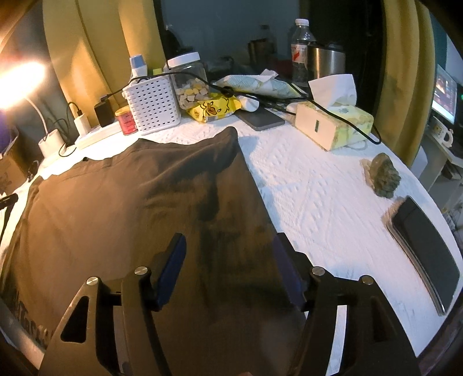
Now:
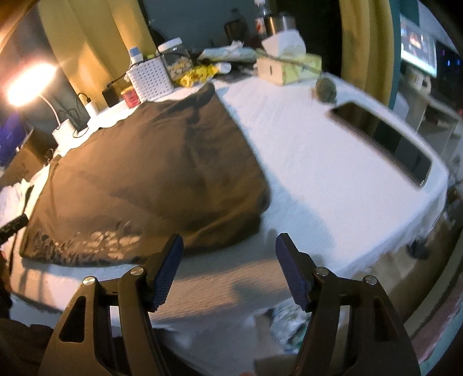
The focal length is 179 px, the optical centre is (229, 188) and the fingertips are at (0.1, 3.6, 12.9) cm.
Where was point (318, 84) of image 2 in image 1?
[377, 165]
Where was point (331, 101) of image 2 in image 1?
[389, 195]
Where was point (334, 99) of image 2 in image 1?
[392, 193]
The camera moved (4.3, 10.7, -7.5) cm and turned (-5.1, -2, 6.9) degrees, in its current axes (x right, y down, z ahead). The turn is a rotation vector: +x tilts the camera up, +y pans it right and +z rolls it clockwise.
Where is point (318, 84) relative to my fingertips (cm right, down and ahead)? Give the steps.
In image 1: (377, 165)
Lens distortion: too large to triangulate
Depth by eye ≈ 22.7 cm
Right of the camera ≈ 14.5 cm
Down from the camera ≈ -16.9 cm
Offset = (right, down, depth) - fingertips = (14.5, -16.9, 22.7) - (0.1, 3.6, 12.9) = (14.4, -20.5, 9.8) cm
Between the fingers? no
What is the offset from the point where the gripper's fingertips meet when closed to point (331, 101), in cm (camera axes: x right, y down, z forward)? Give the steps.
In image 1: (389, 195)
Lens distortion: too large to triangulate
Depth by eye ≈ 22.2 cm
Right of the camera ≈ 16.0 cm
Down from the camera ≈ -13.7 cm
Offset = (right, down, depth) - fingertips = (16.0, -13.7, 22.2) - (0.1, 3.6, 12.9) = (15.9, -17.3, 9.3) cm
Between the fingers? no
